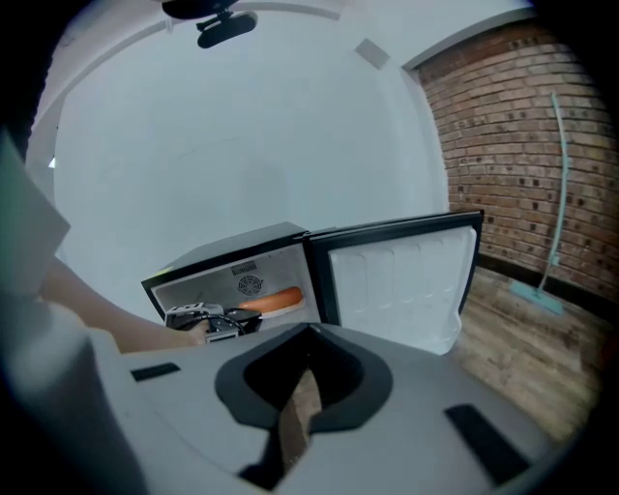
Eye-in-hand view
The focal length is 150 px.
Check: the surface at (197, 147) nearer than 83 centimeters to camera? Answer in JSON.
Answer:
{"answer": true}
Depth check: is the surface at (192, 218) in front of the surface at (439, 224) from the camera's point of view? Answer in JSON.
Answer:
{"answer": false}
please estimate depth for the surface at (220, 253)
I need it in centimetres. Answer in JSON.
Answer:
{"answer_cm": 27.2}
is the surface at (389, 122) more distant from the lens than the surface at (445, 236)
Answer in JSON.
Answer:
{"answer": true}
Quick check: how far is the surface at (192, 218) from the surface at (220, 253) (centimetres)? Answer in JSON.
Answer:
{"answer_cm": 40.7}
How far is the surface at (197, 147) located from the surface at (262, 180) (centimetres)? Answer in JSON.
Answer:
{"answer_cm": 32.3}
What is the Euclidean distance between the surface at (439, 224) and the surface at (445, 236) (centimetres)? Answer in JSON.
Answer:
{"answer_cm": 3.1}
Work out how far the surface at (262, 180) is from the camera's viewpoint. I need it in centimetres. Answer in JSON.
Answer:
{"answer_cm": 56.6}
